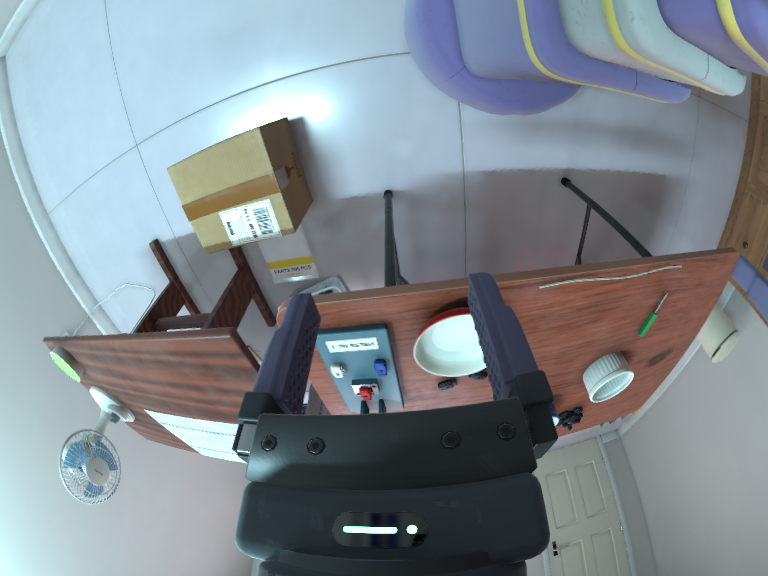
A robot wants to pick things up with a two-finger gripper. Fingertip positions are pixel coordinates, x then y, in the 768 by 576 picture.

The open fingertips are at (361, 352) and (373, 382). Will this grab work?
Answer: No

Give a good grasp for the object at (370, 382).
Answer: [[346, 388], [386, 385]]

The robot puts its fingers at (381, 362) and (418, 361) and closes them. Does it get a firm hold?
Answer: No

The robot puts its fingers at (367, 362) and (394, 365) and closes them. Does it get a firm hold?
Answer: Yes

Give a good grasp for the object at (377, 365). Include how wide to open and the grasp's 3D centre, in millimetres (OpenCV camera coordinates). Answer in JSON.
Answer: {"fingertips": [[366, 365], [395, 365]], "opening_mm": 36, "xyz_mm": [-4, 97, 359]}

